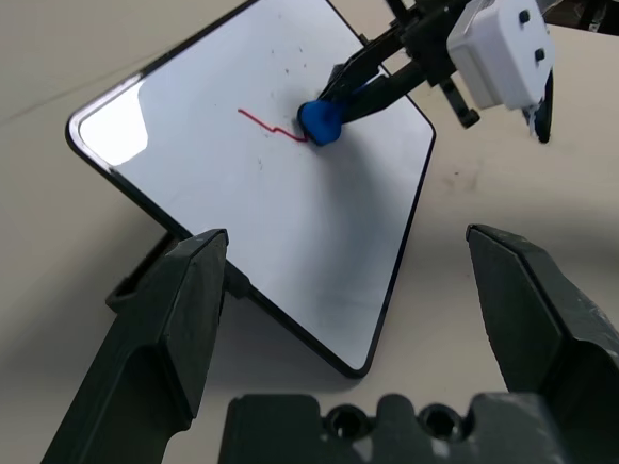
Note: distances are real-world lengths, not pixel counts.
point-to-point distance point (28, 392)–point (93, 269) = 9 cm
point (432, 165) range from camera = 40 cm
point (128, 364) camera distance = 8 cm
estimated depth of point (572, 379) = 8 cm
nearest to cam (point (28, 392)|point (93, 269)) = Point (28, 392)
